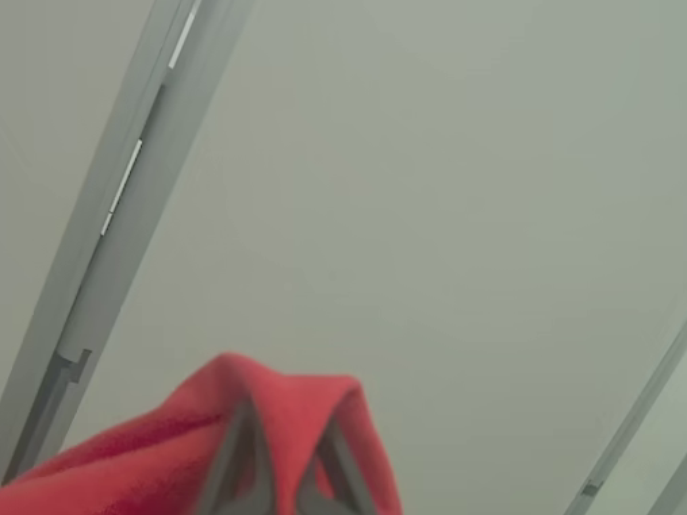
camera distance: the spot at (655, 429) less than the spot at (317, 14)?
No
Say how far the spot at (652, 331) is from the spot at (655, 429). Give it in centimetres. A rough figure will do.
Roughly 20 centimetres
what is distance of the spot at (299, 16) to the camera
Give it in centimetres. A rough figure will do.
Roughly 61 centimetres
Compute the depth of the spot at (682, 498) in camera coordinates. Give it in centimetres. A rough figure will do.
Roughly 110 centimetres
